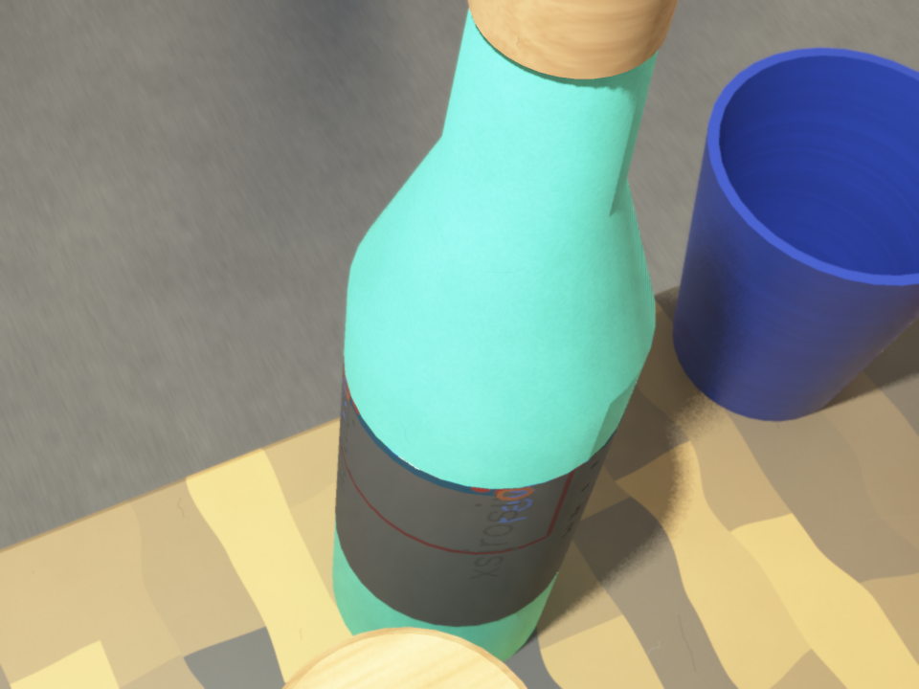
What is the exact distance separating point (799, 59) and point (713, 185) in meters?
0.052

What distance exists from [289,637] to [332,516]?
38 millimetres

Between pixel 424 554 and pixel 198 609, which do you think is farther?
pixel 198 609

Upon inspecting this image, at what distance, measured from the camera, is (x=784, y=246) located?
33.7 centimetres

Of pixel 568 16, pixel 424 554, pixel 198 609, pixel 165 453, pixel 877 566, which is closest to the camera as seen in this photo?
pixel 568 16

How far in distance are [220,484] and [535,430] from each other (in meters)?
0.164

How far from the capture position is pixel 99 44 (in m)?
1.352

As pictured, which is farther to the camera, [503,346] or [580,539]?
[580,539]

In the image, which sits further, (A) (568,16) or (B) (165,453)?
(B) (165,453)

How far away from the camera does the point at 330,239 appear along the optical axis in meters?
1.251

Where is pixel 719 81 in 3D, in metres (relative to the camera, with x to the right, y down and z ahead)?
(0.271, -0.274, 1.411)

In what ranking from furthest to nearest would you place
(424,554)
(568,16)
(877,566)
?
1. (877,566)
2. (424,554)
3. (568,16)

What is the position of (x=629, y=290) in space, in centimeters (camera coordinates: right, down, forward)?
(3.0, -1.0, 24.1)

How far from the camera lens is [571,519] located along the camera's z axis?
0.299 m

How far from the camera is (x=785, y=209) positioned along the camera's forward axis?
420mm

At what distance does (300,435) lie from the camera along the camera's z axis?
15.63 inches

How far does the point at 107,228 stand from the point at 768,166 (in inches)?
36.49

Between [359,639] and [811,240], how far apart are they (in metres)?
0.231

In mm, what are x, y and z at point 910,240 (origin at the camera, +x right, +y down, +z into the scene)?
(132, -30, 395)

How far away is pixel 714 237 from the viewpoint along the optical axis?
1.184 ft

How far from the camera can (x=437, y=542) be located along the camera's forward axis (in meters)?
0.289

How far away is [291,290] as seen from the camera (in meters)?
1.217

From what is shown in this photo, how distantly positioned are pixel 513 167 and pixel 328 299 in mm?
1016
